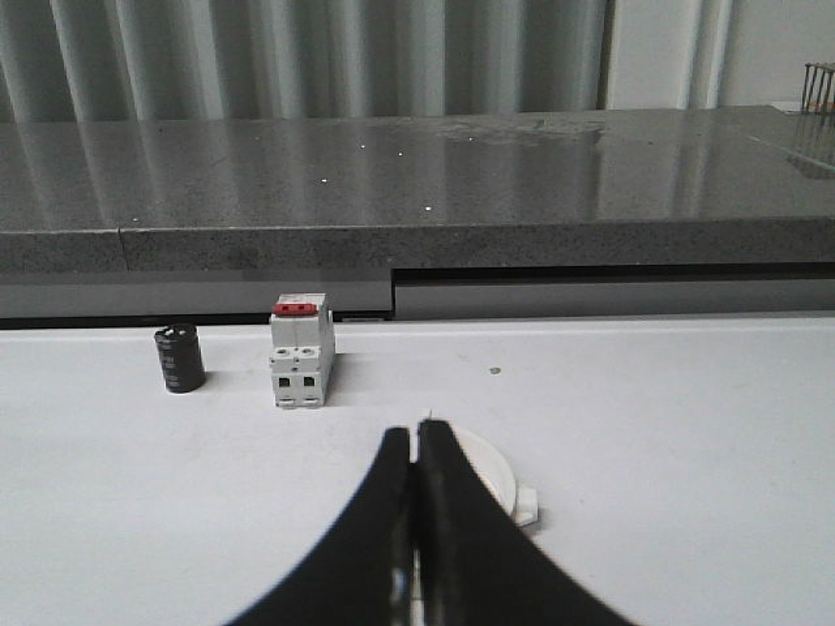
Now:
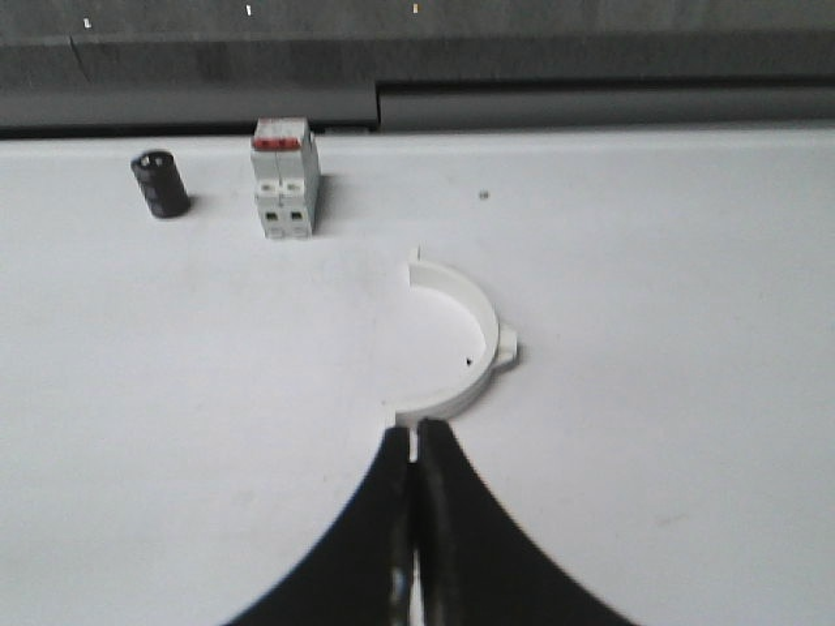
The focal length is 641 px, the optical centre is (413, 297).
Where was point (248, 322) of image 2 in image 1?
[250, 485]
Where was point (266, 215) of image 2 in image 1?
[279, 381]
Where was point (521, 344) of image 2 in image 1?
[542, 508]
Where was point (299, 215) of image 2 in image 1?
[311, 380]
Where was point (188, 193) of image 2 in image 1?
[205, 369]
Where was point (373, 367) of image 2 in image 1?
hidden
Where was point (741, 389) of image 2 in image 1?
[792, 554]
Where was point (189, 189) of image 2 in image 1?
[207, 366]
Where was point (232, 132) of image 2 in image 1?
[255, 323]
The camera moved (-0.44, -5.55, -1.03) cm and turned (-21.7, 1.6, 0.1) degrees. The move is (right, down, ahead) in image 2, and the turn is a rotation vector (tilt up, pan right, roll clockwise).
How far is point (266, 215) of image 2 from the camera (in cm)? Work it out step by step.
Same point in image 1: (279, 381)
Lens distortion: small
Without the rotation = (279, 381) rotated by (21.7, -1.6, -0.1) degrees = (257, 134)
Disparity in y = 134 - 215 = -81 px
Pixels from centre = 134 - 297 = -163 px
Depth = (focal length * move down - pixels from centre * move ahead) / disparity = (641 * (-5.55) - (-163) * (-1.03)) / (-81) = (-3557.55 - 167.89) / (-81) = -3725.44 / (-81) = 46.0 cm
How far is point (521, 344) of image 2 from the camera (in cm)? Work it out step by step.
Same point in image 1: (542, 508)
Lens distortion: small
Without the rotation = (542, 508) rotated by (21.7, -1.6, -0.1) degrees = (518, 257)
Disparity in y = 257 - 344 = -87 px
Pixels from centre = 257 - 297 = -40 px
Depth = (focal length * move down - pixels from centre * move ahead) / disparity = (641 * (-5.55) - (-40) * (-1.03)) / (-87) = (-3557.55 - 41.2) / (-87) = -3598.75 / (-87) = 41.4 cm
